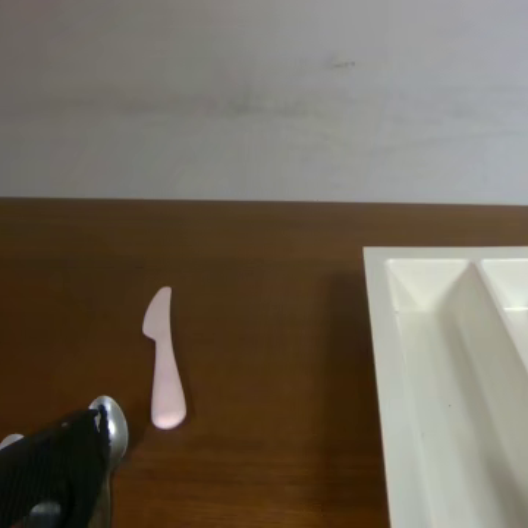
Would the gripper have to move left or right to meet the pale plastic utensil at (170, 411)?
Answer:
left
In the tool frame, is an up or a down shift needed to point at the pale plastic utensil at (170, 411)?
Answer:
down
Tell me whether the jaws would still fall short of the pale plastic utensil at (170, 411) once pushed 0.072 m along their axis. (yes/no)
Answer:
yes
